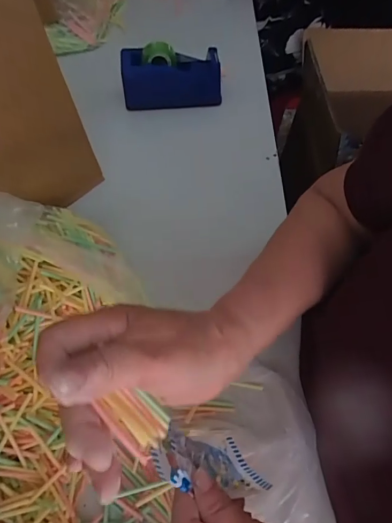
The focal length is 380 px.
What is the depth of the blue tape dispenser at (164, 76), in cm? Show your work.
Opposite edges: (121, 76), (221, 76)
True size ~ 15.3 cm
Size in pixels = 221 - 121 = 100 px
Depth = focal length * true size / size in pixels = 380 * 15.3 / 100 = 58.1 cm
